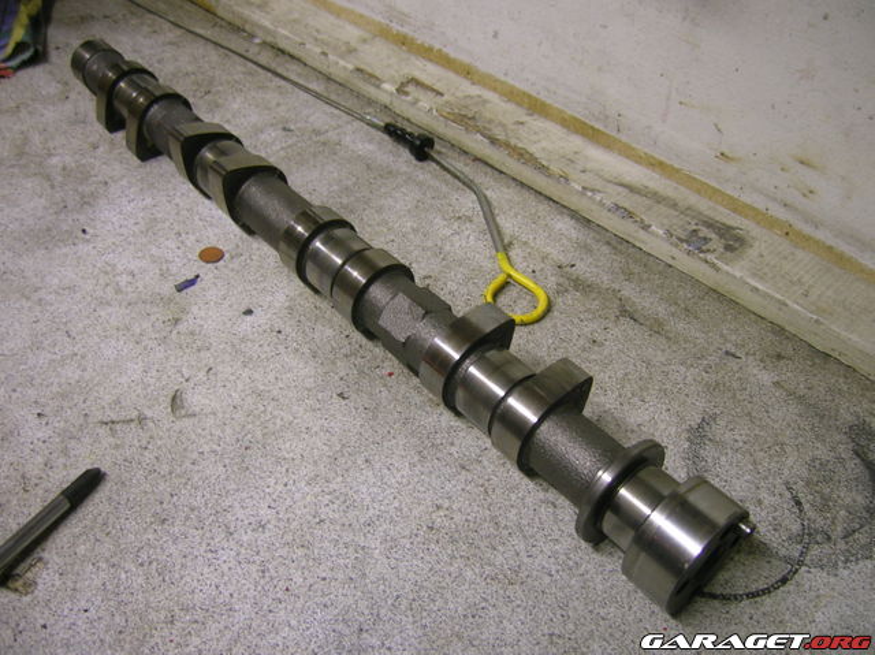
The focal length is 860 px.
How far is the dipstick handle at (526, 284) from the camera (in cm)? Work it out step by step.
Edge pixels: (495, 255), (550, 308)
Physical span ≈ 3.4 cm
Span in pixels = √((550 − 495)² + (308 − 255)²) = 76 px
Distance = focal length × physical span / span in pixels = 860 × 3.4 / 76 = 38.5 cm
